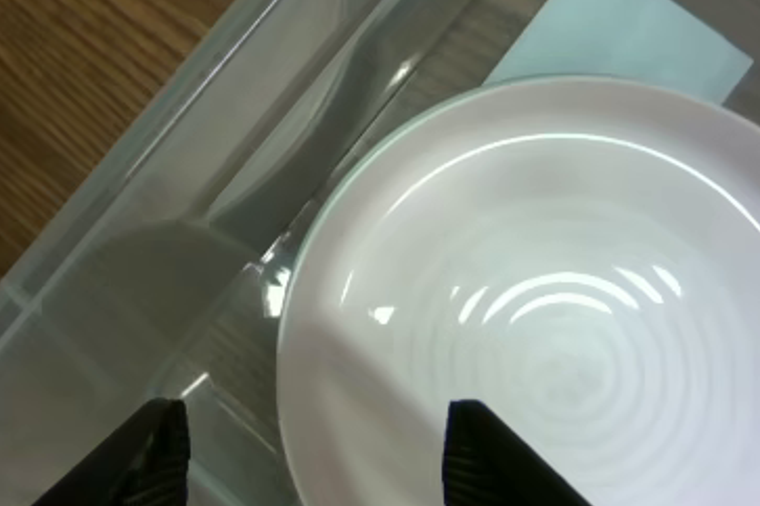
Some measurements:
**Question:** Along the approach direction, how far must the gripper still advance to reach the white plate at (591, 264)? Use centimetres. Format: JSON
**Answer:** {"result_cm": 12.8}

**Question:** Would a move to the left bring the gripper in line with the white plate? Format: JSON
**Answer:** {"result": false}

